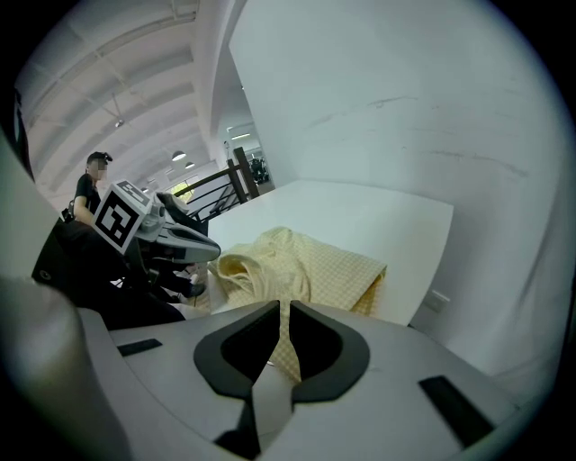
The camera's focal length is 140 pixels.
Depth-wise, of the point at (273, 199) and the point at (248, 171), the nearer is the point at (273, 199).
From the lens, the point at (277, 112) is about 66.3 cm away.
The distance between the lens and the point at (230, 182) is 222.6 cm.
